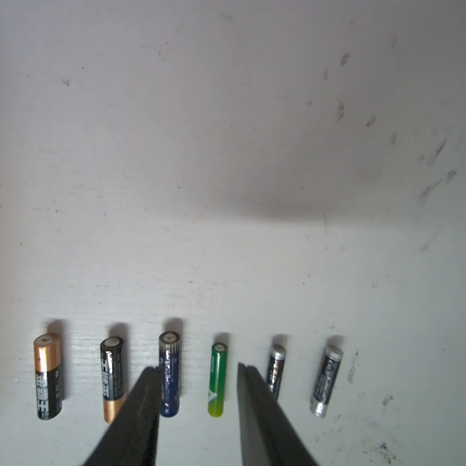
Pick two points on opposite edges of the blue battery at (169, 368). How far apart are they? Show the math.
Actual span ≈ 5.1 cm
Endpoints: (169, 331), (169, 417)
Span in the image = 417 - 331 = 86 px
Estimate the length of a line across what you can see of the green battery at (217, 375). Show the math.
Actual span ≈ 4.6 cm
Endpoints: (214, 417), (220, 342)
Span in the image = sqrt((220 - 214)^2 + (417 - 342)^2) = 75 px
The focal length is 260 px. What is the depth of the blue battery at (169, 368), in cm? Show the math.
Depth = focal length * actual span / span in the image = 260 * 5.1 / 86 = 15.4 cm
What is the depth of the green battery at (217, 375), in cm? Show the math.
Depth = focal length * actual span / span in the image = 260 * 4.6 / 75 = 15.9 cm
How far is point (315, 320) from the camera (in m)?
0.164
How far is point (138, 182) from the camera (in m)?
0.151
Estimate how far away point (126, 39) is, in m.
0.139
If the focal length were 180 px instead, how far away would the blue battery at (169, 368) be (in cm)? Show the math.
Depth = focal length * actual span / span in the image = 180 * 5.1 / 86 = 10.7 cm
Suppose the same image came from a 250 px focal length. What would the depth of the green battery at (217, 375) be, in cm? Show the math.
Depth = focal length * actual span / span in the image = 250 * 4.6 / 75 = 15.3 cm
